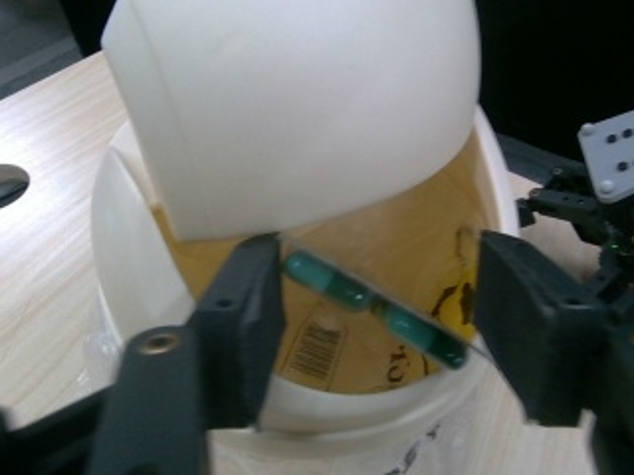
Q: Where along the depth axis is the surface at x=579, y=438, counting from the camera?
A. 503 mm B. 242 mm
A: B. 242 mm
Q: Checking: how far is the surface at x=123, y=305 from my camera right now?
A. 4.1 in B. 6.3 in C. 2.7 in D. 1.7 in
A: A. 4.1 in
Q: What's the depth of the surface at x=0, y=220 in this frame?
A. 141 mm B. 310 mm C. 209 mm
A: B. 310 mm
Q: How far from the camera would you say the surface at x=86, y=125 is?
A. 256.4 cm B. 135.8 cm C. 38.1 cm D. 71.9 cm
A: C. 38.1 cm
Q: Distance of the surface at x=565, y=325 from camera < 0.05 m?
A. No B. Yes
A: A. No
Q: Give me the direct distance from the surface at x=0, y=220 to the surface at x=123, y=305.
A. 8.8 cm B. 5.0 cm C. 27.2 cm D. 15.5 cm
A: C. 27.2 cm
